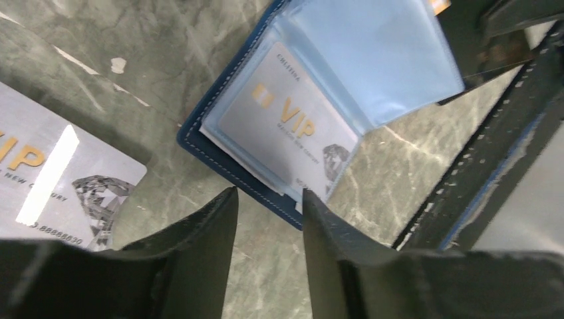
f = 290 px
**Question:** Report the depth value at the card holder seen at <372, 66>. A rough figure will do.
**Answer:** It's roughly 16 centimeters from the lens.

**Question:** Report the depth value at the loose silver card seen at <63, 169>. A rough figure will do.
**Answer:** It's roughly 12 centimeters from the lens.

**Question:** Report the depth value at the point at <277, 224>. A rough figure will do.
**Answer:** It's roughly 20 centimeters from the lens.

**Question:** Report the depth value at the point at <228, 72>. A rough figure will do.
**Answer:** It's roughly 14 centimeters from the lens.

